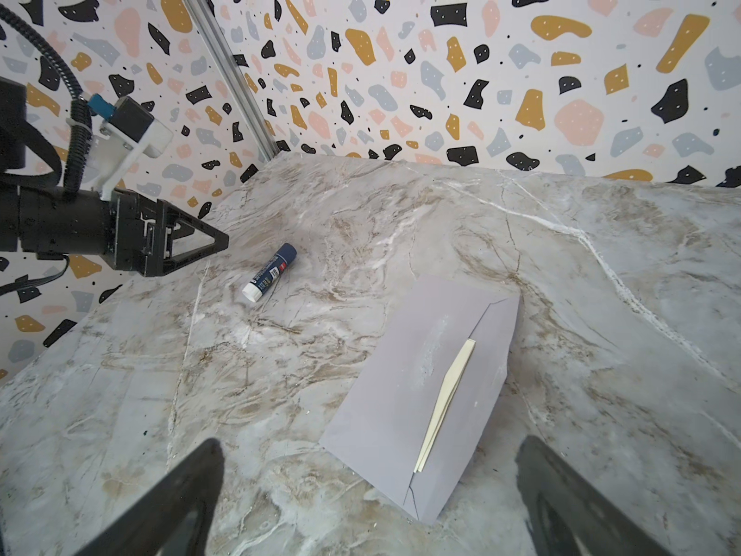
Question: how wide the envelope is? Round it.
Answer: 0.13 m

Question: How long is the envelope, as best you can tell? Round it.
Answer: 0.22 m

Question: How far into the scene is the blue-and-white glue stick, counting from the camera? Round it.
Answer: 0.48 m

